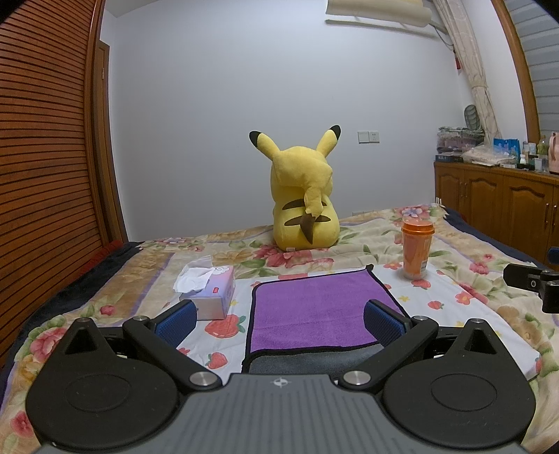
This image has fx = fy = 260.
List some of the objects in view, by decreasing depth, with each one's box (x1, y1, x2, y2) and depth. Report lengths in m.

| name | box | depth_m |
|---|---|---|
| white light switch | [358, 131, 369, 144] | 1.742 |
| white light switch | [368, 131, 380, 143] | 1.741 |
| clear plastic box | [437, 127, 485, 153] | 1.553 |
| clear plastic bag | [462, 144, 516, 166] | 1.262 |
| yellow Pikachu plush toy | [249, 125, 341, 250] | 0.816 |
| orange plastic cup | [402, 218, 435, 280] | 0.522 |
| purple cloth mat | [249, 269, 401, 353] | 0.488 |
| tissue box | [180, 266, 235, 320] | 0.481 |

